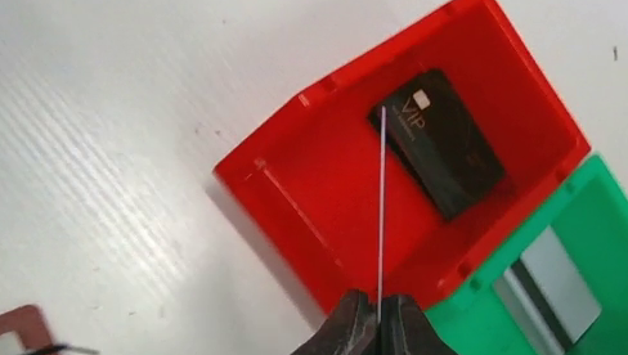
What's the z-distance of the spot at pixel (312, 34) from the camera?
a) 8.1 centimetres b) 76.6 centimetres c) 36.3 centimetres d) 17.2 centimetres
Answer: c)
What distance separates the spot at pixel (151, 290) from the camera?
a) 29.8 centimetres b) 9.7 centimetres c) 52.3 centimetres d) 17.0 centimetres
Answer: a)
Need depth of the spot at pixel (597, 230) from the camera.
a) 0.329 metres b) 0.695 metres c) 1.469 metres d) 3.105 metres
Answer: a)
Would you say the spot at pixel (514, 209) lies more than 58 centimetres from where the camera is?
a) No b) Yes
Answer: a)
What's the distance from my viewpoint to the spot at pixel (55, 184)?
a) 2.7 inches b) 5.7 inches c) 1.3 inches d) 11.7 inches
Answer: d)
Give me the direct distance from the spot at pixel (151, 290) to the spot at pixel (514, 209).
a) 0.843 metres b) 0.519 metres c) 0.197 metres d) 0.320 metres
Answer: c)
